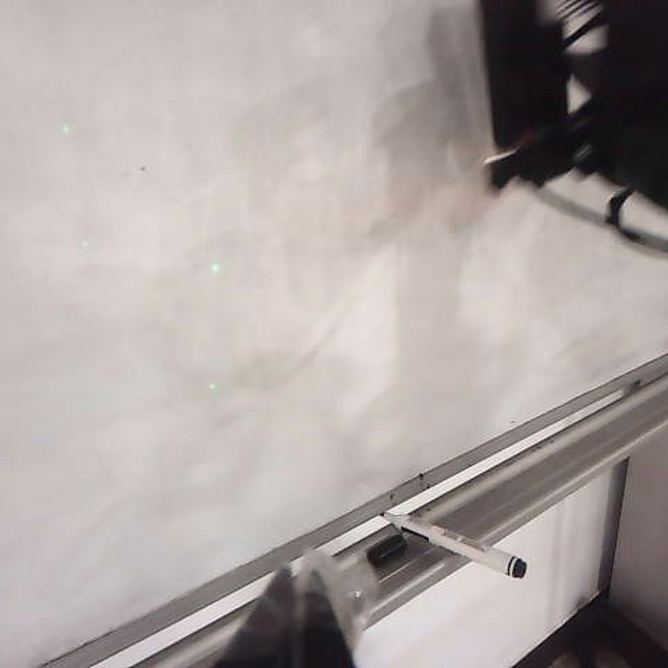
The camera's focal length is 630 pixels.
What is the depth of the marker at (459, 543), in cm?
51.2
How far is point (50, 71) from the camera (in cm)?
30.2
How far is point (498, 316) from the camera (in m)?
0.58
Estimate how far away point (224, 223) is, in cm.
38.1
